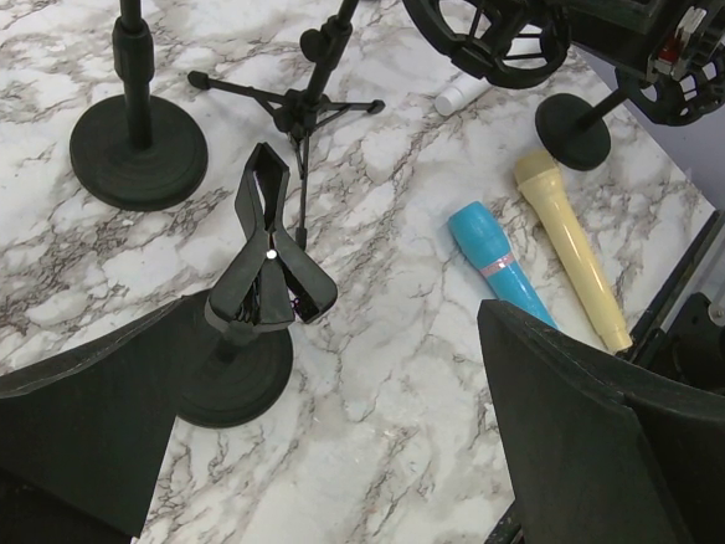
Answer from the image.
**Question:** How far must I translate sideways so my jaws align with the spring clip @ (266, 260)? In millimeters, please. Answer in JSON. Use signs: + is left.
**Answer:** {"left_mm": 32}

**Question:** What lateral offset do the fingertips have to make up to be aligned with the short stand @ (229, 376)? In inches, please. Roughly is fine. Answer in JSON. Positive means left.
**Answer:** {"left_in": 4}

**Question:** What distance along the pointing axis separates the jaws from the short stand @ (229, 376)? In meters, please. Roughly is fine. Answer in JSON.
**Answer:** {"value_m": 0.08}

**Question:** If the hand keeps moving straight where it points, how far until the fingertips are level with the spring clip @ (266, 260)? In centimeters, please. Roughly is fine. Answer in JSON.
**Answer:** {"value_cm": 4}

